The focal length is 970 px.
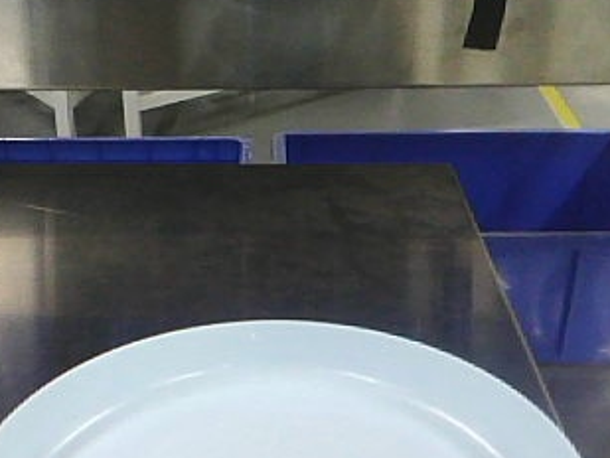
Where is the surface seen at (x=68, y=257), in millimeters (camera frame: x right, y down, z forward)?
(-114, 14, 464)

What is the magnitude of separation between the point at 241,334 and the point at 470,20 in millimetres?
257

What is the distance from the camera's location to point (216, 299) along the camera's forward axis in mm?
429

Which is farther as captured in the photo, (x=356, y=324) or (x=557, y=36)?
(x=557, y=36)

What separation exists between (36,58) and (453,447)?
1.124 feet

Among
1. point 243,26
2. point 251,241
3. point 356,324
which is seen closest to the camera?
point 356,324

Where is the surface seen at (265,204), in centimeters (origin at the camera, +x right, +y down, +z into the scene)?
(-2.1, -1.3, 52.2)

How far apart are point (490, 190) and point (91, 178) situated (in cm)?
83.8

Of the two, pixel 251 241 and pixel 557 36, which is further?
pixel 557 36

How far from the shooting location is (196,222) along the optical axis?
502 mm

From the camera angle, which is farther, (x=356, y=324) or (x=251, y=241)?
(x=251, y=241)

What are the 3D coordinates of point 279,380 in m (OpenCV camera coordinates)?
(-0.009, 0.056, 0.359)

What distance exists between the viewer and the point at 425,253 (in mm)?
470

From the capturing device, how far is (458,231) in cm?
49.1

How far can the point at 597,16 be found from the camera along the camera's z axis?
0.540 meters

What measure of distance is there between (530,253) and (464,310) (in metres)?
0.629

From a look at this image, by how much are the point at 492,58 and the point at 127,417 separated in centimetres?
31.0

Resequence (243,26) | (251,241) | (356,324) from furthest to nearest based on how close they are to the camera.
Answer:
(243,26) → (251,241) → (356,324)

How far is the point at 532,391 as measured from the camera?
1.178 feet

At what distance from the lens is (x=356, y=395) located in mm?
351

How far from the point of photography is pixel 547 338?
3.490 ft

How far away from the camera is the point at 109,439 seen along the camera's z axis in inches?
12.98

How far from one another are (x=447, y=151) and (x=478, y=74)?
2.334 feet
